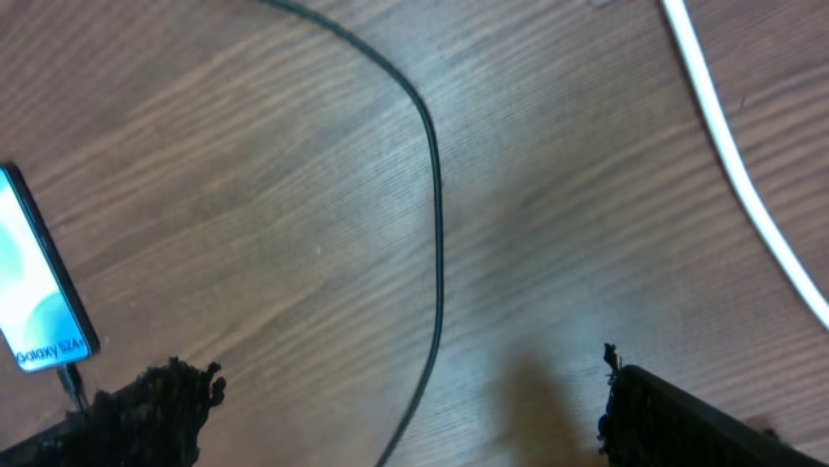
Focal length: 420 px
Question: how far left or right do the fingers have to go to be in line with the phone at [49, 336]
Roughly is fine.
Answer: Left: 11 inches

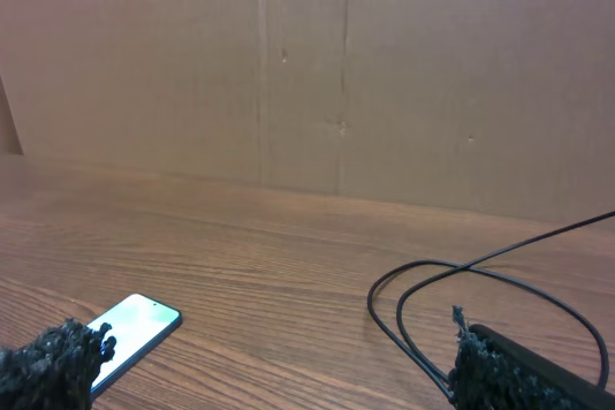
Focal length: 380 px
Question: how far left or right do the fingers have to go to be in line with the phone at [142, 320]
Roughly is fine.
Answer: Left: 5 inches

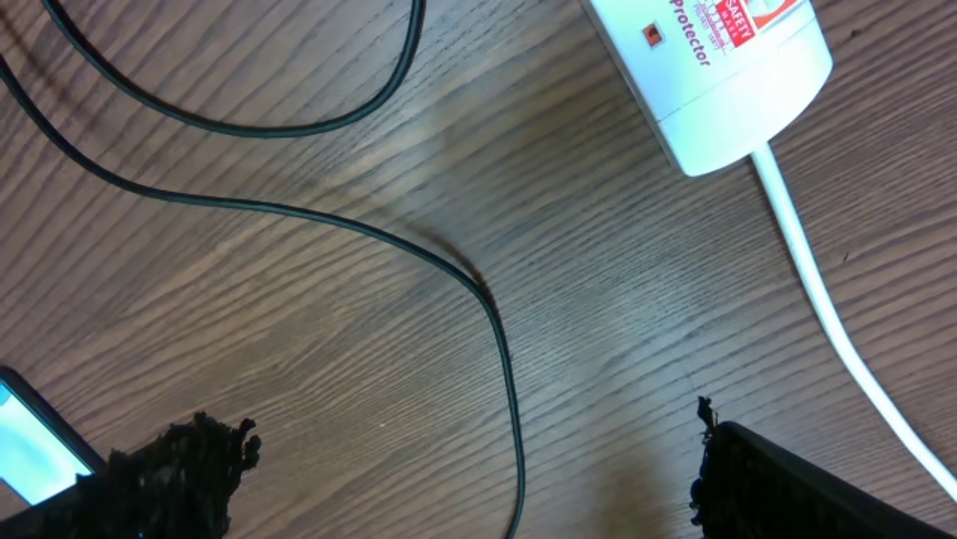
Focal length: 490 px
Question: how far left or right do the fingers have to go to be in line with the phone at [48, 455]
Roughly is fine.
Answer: Left: 11 inches

